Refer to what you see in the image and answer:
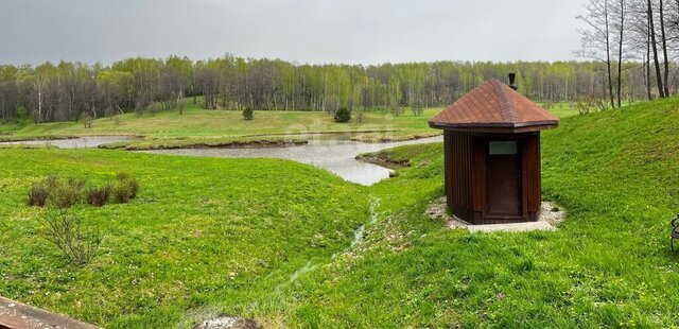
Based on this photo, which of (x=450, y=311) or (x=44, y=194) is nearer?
(x=450, y=311)

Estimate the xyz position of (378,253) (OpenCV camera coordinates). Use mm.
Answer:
(967, 2212, 11430)

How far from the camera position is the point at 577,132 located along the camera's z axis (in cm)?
2436

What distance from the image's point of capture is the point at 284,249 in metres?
13.7

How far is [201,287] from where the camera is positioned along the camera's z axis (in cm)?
1048

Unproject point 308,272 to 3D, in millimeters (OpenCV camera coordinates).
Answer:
(-778, 2676, 11375)

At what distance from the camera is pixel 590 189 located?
14422 mm

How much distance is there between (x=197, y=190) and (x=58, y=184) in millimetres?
5278

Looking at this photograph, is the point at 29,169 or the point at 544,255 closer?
the point at 544,255

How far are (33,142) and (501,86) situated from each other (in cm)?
7316

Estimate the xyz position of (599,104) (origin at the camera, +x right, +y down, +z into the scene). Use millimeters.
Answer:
(20060, -4617, 35250)

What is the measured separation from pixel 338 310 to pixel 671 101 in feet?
72.9

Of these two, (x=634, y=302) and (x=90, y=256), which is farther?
(x=90, y=256)

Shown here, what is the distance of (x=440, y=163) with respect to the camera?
28062mm

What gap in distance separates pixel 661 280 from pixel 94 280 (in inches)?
418

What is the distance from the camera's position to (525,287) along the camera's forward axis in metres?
7.12

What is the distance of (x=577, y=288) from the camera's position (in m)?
6.80

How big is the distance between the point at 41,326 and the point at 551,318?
5.82 metres

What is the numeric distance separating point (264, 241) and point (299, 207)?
403 cm

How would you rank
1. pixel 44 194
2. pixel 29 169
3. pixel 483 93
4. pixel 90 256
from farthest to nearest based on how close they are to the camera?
pixel 29 169
pixel 44 194
pixel 483 93
pixel 90 256

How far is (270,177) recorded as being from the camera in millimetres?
24500

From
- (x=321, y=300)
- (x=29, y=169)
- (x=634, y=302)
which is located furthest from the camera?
(x=29, y=169)

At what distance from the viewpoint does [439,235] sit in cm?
1145
